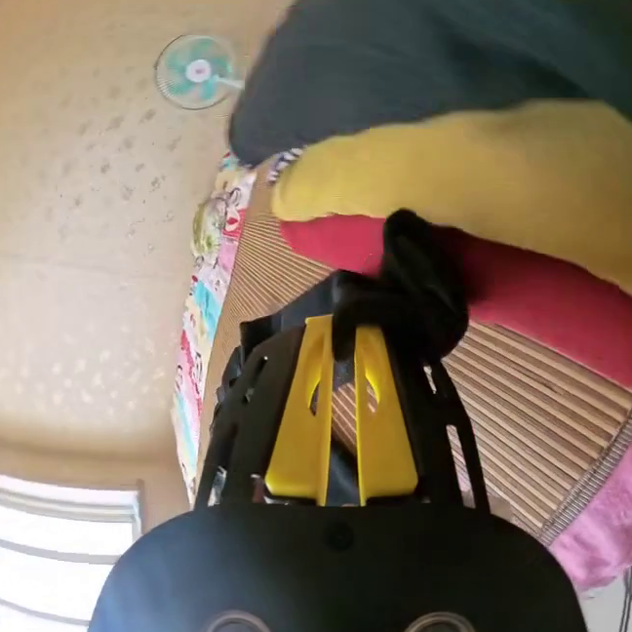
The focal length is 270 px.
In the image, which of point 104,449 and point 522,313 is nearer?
point 522,313

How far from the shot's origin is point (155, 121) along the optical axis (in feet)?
3.954

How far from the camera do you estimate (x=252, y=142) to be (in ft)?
0.584

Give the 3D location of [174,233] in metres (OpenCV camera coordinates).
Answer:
(-0.859, -0.495, 1.503)

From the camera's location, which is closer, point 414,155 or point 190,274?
point 414,155

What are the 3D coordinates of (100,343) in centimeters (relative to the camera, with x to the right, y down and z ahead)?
(-141.6, 16.9, 149.2)

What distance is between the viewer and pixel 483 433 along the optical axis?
0.560ft

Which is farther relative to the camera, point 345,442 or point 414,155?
point 345,442

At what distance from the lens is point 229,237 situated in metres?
1.042

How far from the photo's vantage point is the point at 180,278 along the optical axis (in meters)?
1.619

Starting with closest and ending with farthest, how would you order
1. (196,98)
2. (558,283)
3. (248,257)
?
(558,283)
(248,257)
(196,98)

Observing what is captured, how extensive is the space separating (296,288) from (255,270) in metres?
0.256

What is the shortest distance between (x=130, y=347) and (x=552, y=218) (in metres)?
2.037

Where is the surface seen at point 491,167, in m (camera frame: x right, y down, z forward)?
(0.063, -0.056, 0.080)

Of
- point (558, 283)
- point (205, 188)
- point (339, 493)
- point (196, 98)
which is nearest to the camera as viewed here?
point (558, 283)

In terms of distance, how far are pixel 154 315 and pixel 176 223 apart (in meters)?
0.593

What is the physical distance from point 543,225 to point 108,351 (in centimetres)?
208.4

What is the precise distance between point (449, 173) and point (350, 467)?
0.989 ft

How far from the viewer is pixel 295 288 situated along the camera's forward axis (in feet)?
1.571

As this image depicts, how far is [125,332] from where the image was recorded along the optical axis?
155.4cm

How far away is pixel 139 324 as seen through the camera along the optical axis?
62.50 inches

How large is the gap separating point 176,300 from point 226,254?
817mm

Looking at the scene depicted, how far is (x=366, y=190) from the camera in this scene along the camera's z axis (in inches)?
5.80
